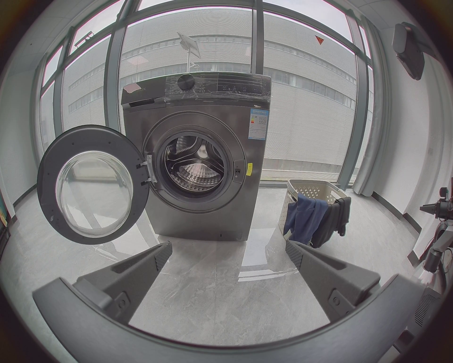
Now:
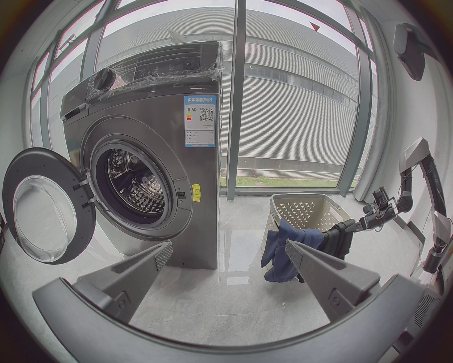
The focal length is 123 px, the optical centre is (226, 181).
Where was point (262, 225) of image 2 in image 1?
[277, 209]
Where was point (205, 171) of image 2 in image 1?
[257, 154]
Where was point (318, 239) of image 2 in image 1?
[324, 205]
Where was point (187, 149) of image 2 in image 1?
[248, 140]
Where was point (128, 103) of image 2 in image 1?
[210, 105]
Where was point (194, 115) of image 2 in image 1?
[255, 120]
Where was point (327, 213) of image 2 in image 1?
[329, 196]
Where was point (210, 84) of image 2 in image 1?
[265, 103]
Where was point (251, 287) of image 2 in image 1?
[275, 253]
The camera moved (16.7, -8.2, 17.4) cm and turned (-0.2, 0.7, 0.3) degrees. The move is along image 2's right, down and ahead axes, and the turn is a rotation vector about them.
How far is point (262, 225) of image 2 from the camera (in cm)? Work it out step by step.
Match in image 1: (277, 209)
Lens distortion: small
Without the rotation = (277, 209) rotated by (0.2, -0.7, -0.3) degrees = (275, 208)
Shift in y = 208 − 225 = -17 px
Pixels from centre = 208 − 181 = 27 px
Depth = (focal length × move down − pixels from centre × move ahead) ÷ shift = (123 × (-8.2) − 27 × 17.4) ÷ (-17) = (-1008.6 − 469.8) ÷ (-17) = -1478.4 ÷ (-17) = 87.0 cm
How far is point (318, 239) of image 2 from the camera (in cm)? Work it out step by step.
Match in image 1: (324, 205)
Lens distortion: too large to triangulate
Estimated depth ≈ 33.9 cm
